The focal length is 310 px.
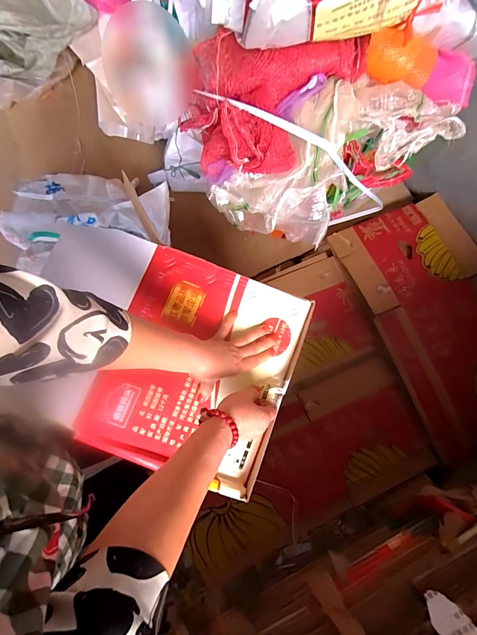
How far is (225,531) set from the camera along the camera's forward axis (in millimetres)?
866

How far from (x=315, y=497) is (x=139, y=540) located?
79.1 cm

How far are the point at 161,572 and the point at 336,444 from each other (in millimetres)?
778

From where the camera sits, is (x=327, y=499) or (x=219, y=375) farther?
(x=327, y=499)

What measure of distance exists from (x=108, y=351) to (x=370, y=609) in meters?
0.685

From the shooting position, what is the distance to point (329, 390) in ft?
3.136

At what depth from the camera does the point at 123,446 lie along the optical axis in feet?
1.551

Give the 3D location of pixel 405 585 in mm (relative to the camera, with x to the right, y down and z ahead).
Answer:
(309, 494, 580)

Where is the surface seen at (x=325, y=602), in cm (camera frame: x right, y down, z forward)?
(16.6, 54.3, 59.9)

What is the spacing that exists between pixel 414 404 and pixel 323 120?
773 millimetres

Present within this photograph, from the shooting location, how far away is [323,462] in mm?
928

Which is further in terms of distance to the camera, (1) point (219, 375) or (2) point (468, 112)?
(2) point (468, 112)

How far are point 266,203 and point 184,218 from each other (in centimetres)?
51.8

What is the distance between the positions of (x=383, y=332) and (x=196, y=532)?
2.515 feet

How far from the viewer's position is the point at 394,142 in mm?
635

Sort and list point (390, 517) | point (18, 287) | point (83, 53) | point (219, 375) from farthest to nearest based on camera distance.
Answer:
point (83, 53) → point (390, 517) → point (219, 375) → point (18, 287)

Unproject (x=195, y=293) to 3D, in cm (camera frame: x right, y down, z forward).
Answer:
(-7.1, -4.0, 51.7)

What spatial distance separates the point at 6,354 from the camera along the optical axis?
0.725ft

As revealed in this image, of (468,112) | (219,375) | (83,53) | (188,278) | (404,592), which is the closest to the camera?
(219,375)

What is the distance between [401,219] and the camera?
963 mm

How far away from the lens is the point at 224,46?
0.587 m

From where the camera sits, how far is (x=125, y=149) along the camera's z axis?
4.011ft

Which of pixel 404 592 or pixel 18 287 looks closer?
pixel 18 287
